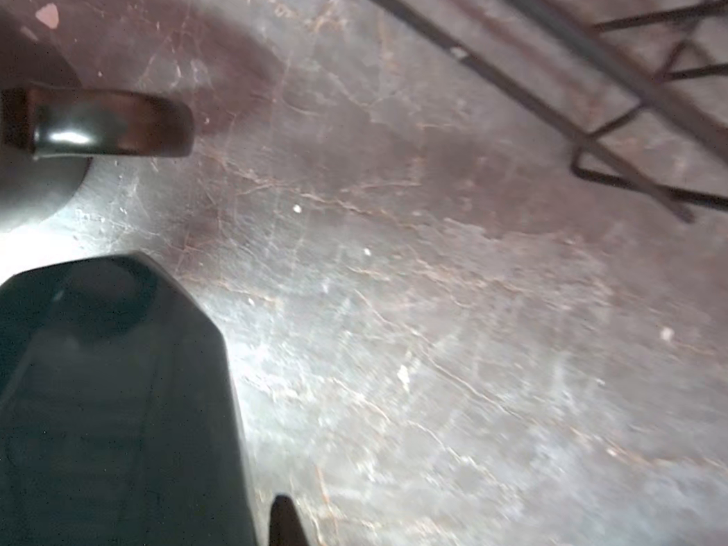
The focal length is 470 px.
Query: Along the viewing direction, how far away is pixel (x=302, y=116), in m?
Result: Around 0.201m
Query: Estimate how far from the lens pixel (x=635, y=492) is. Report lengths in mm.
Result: Around 309mm
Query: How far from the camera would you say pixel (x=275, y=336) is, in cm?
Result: Around 21.9cm
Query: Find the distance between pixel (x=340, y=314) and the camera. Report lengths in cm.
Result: Around 22.8cm
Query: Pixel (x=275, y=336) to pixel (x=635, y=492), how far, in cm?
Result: Around 22.2cm
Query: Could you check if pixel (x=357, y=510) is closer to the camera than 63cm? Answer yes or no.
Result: Yes
